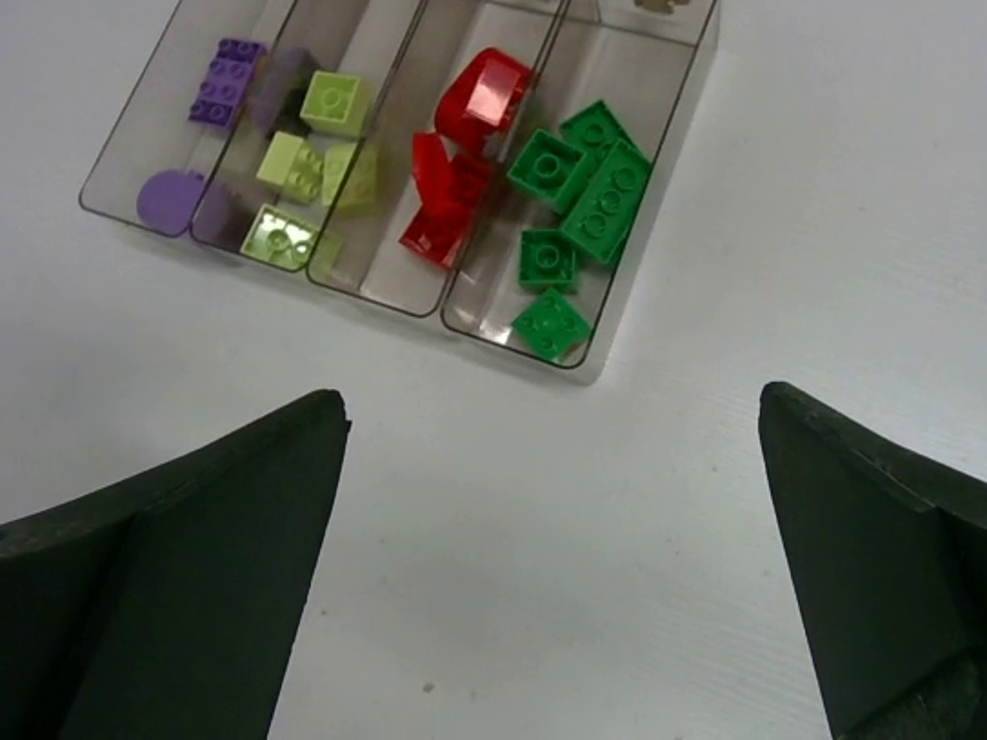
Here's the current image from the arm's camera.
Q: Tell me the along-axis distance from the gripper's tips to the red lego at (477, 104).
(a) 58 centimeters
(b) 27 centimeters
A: (b) 27 centimeters
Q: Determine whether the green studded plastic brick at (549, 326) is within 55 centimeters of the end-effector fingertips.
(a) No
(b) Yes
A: (b) Yes
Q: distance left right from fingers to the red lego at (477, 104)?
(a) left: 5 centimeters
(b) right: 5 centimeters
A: (a) left: 5 centimeters
